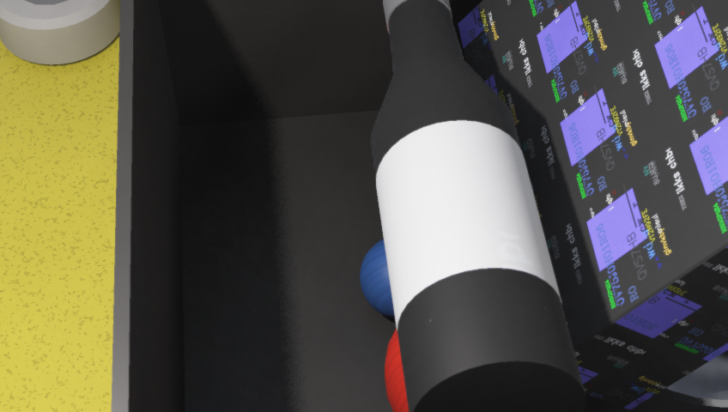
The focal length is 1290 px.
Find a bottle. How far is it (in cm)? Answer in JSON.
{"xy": [464, 234], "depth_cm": 45.6}
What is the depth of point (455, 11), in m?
0.654
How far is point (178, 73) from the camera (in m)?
0.668
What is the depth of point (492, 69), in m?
0.596
